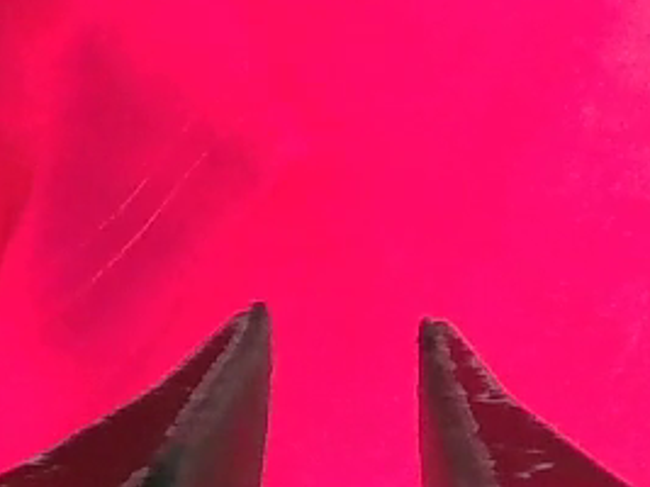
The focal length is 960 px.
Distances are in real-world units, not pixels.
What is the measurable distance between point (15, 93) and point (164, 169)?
3.1 centimetres

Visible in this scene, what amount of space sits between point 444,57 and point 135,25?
6.6 centimetres

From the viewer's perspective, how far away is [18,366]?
192mm

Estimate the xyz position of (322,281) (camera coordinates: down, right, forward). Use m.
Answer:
(0.008, 0.000, 0.212)

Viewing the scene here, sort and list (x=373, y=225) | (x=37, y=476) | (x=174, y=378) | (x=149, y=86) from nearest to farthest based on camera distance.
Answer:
(x=37, y=476), (x=174, y=378), (x=149, y=86), (x=373, y=225)

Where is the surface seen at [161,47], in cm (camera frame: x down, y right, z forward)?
(-3.7, -3.1, 18.3)

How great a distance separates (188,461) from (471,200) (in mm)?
142

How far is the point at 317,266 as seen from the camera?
0.21 meters

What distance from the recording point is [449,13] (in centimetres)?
20.3

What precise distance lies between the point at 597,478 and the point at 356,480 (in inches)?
5.96

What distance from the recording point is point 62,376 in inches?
7.73

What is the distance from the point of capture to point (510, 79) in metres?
0.21

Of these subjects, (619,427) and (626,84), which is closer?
(626,84)

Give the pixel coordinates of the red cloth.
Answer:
[458, 1]

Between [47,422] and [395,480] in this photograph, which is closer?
[47,422]

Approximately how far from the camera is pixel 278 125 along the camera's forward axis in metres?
0.20

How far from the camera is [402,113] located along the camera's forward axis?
0.675 feet

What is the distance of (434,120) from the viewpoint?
209 millimetres
